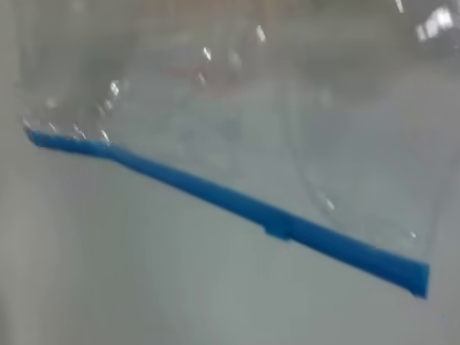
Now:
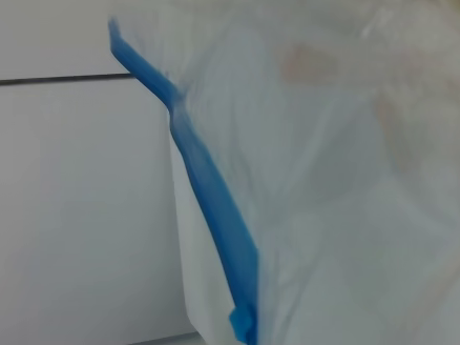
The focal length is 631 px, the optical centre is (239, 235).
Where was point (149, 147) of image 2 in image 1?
out of view
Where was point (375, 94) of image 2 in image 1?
[138, 60]
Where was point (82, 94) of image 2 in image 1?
out of view
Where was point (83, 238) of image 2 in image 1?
out of view
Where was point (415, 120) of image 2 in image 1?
[169, 83]
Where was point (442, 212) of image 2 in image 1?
[187, 155]
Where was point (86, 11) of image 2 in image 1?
out of view
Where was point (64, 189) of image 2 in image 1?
out of view
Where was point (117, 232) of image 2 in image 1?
out of view
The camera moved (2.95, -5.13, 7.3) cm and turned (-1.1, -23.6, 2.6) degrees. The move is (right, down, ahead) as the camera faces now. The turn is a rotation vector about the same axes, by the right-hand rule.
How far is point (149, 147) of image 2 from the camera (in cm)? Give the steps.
Match in image 1: out of view, so can't triangulate
Estimated depth: about 80.3 cm
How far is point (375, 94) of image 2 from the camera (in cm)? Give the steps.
Match in image 1: (138, 60)
Lens distortion: small
Without the rotation = (138, 60) rotated by (1.1, 23.6, -2.6) degrees = (394, 42)
Parallax in y = 42 - 94 = -52 px
Pixels from centre = 42 - 235 = -193 px
Depth = (focal length * move down - pixels from centre * move ahead) / parallax = (631 * (-5.13) - (-193) * 7.3) / (-52) = (-3237.03 - (-1408.9)) / (-52) = -1828.13 / (-52) = 35.2 cm
